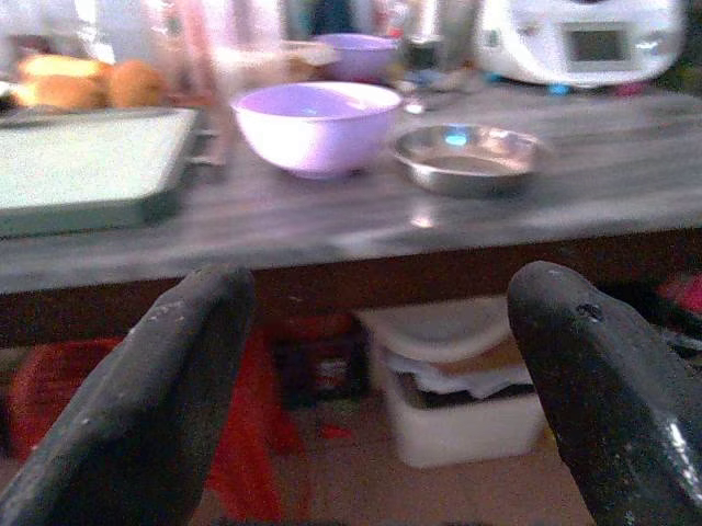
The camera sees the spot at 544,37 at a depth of 65.7 cm.
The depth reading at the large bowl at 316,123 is 31.1 cm.
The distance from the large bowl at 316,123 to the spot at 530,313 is 25.4 cm.
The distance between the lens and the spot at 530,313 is 9.0 cm.
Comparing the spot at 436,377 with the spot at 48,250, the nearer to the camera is the spot at 48,250.
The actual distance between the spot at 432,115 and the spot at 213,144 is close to 27.9 cm.
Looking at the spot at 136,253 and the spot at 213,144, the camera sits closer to the spot at 136,253.
